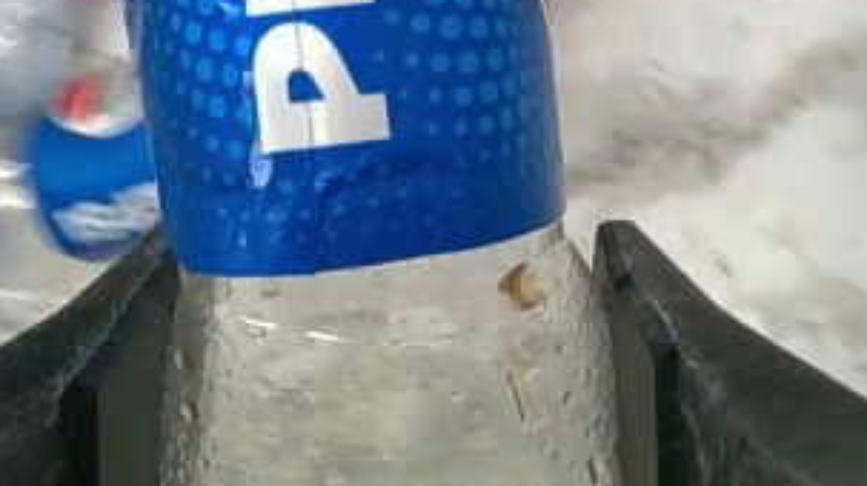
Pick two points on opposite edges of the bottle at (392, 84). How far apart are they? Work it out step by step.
Real span ≈ 4.1 cm
Edge pixels: (152, 114), (550, 65)
Apparent span = √((550 − 152)² + (114 − 65)²) = 401 px
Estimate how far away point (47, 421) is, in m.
0.087
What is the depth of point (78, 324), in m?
0.108
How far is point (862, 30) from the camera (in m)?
0.275
